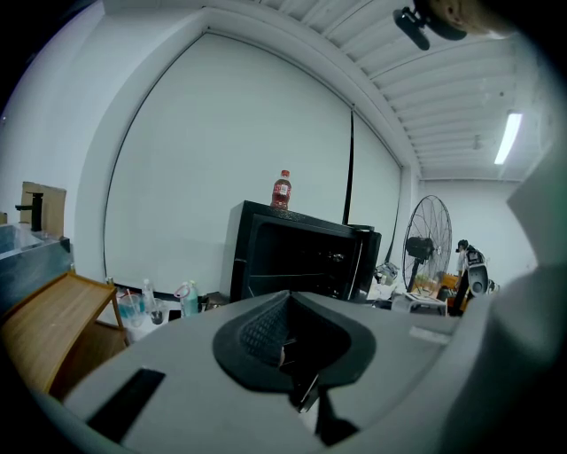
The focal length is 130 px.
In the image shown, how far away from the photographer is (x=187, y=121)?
548 millimetres

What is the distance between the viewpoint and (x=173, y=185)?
56.4 cm

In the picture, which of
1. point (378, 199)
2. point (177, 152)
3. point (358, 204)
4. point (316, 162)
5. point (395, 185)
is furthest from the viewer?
point (395, 185)

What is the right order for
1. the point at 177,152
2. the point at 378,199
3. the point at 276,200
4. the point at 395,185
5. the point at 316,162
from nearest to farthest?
the point at 276,200, the point at 177,152, the point at 316,162, the point at 378,199, the point at 395,185

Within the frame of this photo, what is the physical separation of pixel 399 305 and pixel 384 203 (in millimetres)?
2144

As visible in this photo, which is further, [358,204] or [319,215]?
[358,204]

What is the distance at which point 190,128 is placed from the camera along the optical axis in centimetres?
56.6

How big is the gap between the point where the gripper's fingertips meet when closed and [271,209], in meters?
0.17

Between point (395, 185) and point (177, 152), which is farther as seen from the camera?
point (395, 185)

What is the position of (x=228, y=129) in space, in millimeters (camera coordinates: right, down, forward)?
(-350, -589, 670)

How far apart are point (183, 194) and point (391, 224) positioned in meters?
2.74

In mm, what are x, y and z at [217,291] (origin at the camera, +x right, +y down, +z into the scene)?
(-410, 392, 704)

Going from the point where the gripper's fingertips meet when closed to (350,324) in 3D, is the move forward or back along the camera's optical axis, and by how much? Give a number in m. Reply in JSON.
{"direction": "back", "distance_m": 0.052}

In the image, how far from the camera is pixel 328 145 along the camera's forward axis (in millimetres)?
1072

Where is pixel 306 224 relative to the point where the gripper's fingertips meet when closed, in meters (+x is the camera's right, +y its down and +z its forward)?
(0.038, -0.056, 0.188)

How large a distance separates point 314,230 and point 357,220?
49.80 inches

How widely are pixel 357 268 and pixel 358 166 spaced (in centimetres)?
135.6

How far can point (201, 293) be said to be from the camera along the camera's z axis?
2.159 ft

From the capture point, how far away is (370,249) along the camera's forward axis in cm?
36.9

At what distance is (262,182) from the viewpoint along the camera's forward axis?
807 millimetres

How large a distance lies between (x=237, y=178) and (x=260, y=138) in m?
0.32

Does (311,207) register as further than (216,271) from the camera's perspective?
Yes

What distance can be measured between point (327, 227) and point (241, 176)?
24.62 inches

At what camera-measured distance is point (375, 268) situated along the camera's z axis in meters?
0.37

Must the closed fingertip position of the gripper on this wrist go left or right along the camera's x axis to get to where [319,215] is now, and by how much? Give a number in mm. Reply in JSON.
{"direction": "right", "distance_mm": 264}

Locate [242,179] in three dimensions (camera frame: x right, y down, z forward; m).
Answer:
(-0.256, -0.274, 0.743)

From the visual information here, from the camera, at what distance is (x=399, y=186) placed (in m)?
2.14
